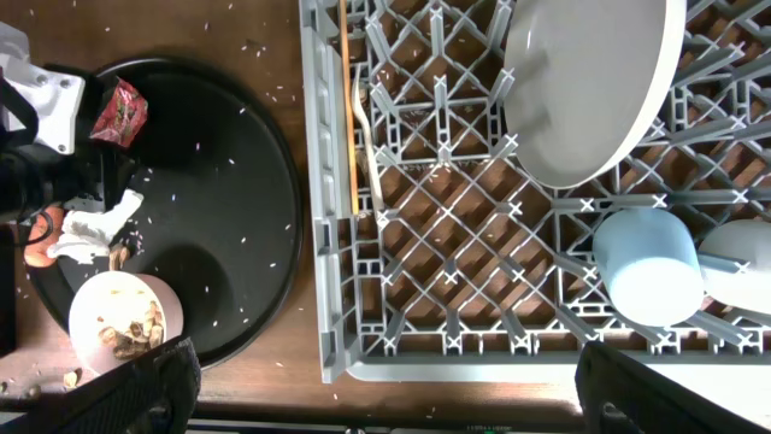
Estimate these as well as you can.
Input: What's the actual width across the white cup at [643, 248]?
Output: Around 0.072 m, I'd say.
